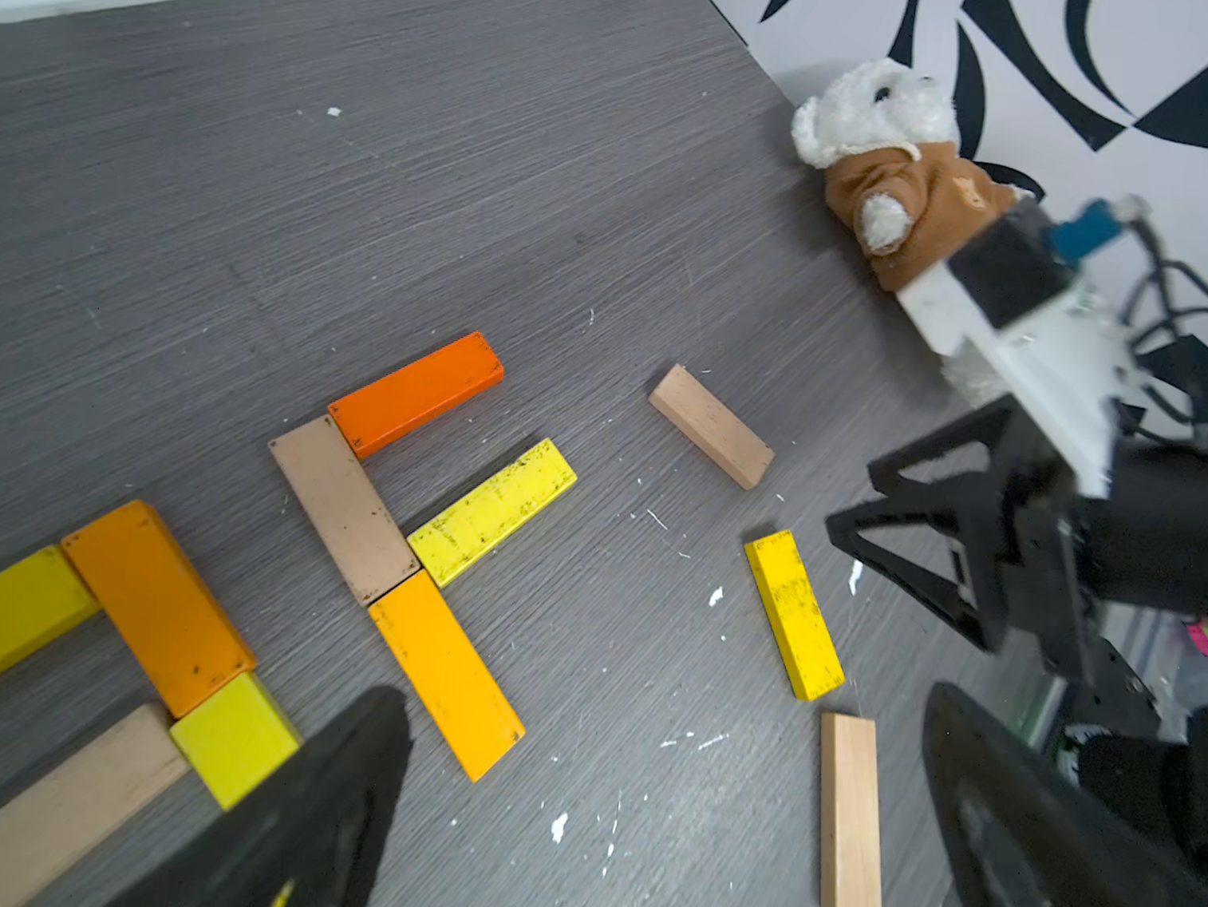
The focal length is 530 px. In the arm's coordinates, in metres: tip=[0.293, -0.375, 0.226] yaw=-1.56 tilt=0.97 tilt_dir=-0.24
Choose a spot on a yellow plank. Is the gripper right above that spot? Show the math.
Yellow plank: at (23, 622)
Spot straight below the gripper: (513, 703)
Gap right in the image: about -0.194 m
Gap up in the image: about 0.027 m
Image right, in the arm's axes = (cos(yaw), sin(yaw)) = (cos(-1.56), sin(-1.56)) = (0.011, -1.000)
Image up, in the arm's axes = (-sin(yaw), cos(yaw)) = (1.000, 0.011)
Move = gap right * image right + gap up * image up = -0.194 * (0.011, -1.000) + 0.027 * (1.000, 0.011) = (0.025, 0.194) m
Target = tip + move = (0.293, -0.375) + (0.025, 0.194) = (0.318, -0.181) m
Length of the move = sqrt(0.025^2 + 0.194^2) = 0.196 m
Lined up (within 0.02 m)? 0.196 >= 0.02, so no
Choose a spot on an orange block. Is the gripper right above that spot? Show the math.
Orange block: at (400, 402)
Spot straight below the gripper: (513, 703)
Gap right in the image: about -0.078 m
Gap up in the image: about 0.139 m
Image right, in the arm's axes = (cos(yaw), sin(yaw)) = (cos(-1.56), sin(-1.56)) = (0.011, -1.000)
Image up, in the arm's axes = (-sin(yaw), cos(yaw)) = (1.000, 0.011)
Move = gap right * image right + gap up * image up = -0.078 * (0.011, -1.000) + 0.139 * (1.000, 0.011) = (0.138, 0.080) m
Target = tip + move = (0.293, -0.375) + (0.138, 0.080) = (0.431, -0.295) m
Length of the move = sqrt(0.138^2 + 0.080^2) = 0.160 m
Lined up (within 0.02 m)? 0.160 >= 0.02, so no
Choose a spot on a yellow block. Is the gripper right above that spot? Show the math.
Yellow block: at (815, 671)
Spot straight below the gripper: (513, 703)
Gap right in the image: about 0.177 m
Gap up in the image: about 0.015 m
Image right, in the arm's axes = (cos(yaw), sin(yaw)) = (cos(-1.56), sin(-1.56)) = (0.011, -1.000)
Image up, in the arm's axes = (-sin(yaw), cos(yaw)) = (1.000, 0.011)
Move = gap right * image right + gap up * image up = 0.177 * (0.011, -1.000) + 0.015 * (1.000, 0.011) = (0.017, -0.177) m
Target = tip + move = (0.293, -0.375) + (0.017, -0.177) = (0.310, -0.552) m
Length of the move = sqrt(0.017^2 + (-0.177)^2) = 0.178 m
Lined up (within 0.02 m)? 0.178 >= 0.02, so no
